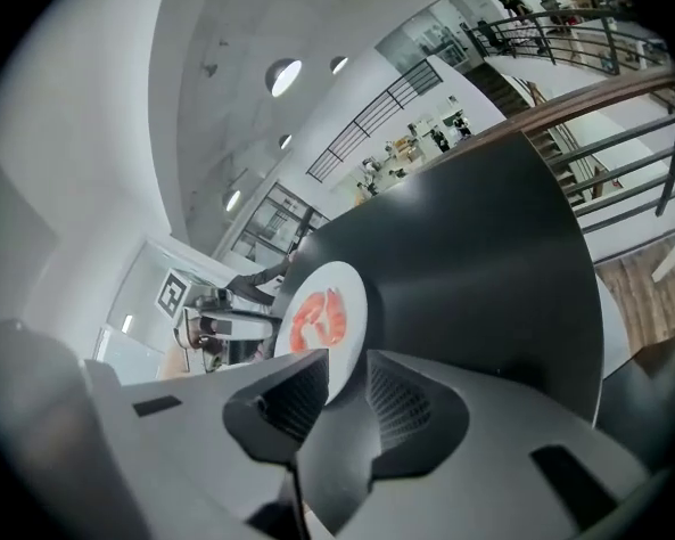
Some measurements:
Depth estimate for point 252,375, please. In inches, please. Roughly 2.6 inches from the viewpoint.
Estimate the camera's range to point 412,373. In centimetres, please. Somewhere near 7.1 centimetres.
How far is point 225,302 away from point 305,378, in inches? Best guess: 8.6 inches.
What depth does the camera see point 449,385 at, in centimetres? About 5.4 centimetres from the camera.
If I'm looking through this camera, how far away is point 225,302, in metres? Roughly 0.237 metres from the viewpoint.
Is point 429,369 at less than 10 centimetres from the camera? yes
